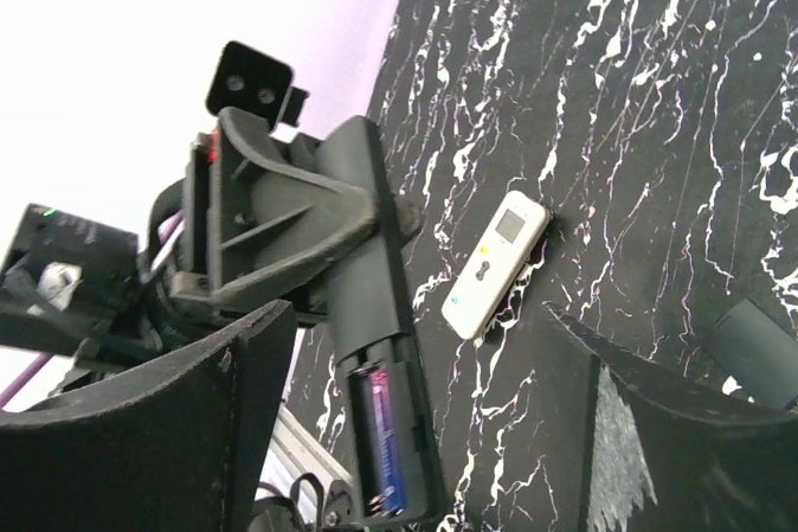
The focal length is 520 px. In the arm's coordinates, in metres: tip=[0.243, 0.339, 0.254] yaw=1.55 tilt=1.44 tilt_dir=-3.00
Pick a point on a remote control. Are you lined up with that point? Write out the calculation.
Remote control: pixel (517, 226)
Spot straight below the gripper: (751, 405)
Offset right in the picture ~ -0.127 m
Offset up in the picture ~ 0.162 m
Picture right, in the arm's axes = (cos(yaw), sin(yaw)) = (cos(1.55), sin(1.55)) = (0.021, 1.000)
Picture up, in the arm's axes = (-sin(yaw), cos(yaw)) = (-1.000, 0.021)
Move = offset right * picture right + offset up * picture up = -0.127 * (0.021, 1.000) + 0.162 * (-1.000, 0.021) = (-0.165, -0.124) m
Goal = tip + move = (0.243, 0.339) + (-0.165, -0.124) = (0.078, 0.215) m
Length of the move = sqrt((-0.165)**2 + (-0.124)**2) = 0.206 m
Lined up (within 0.02 m)? 0.206 >= 0.02, so no
